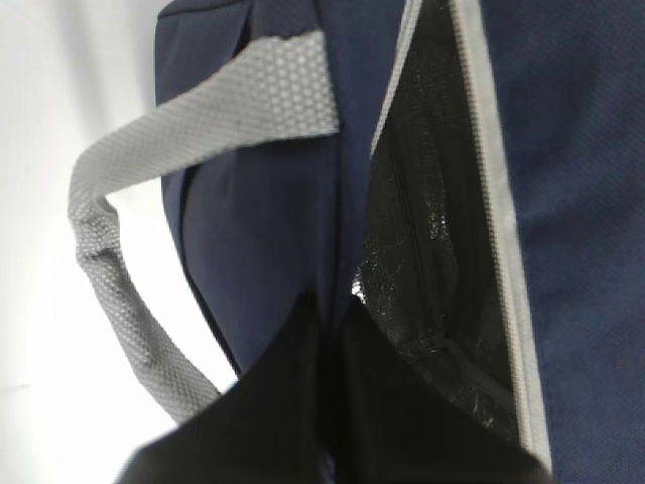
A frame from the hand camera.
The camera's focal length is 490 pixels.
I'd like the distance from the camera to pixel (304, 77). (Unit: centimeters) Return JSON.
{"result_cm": 9.0}
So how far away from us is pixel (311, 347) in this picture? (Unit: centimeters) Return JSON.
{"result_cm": 9.1}
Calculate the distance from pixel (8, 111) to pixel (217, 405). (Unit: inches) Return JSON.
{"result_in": 10.6}
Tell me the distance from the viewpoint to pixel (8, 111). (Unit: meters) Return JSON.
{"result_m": 0.273}
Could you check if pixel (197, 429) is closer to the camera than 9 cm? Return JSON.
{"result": true}
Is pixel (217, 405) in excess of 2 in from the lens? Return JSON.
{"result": true}
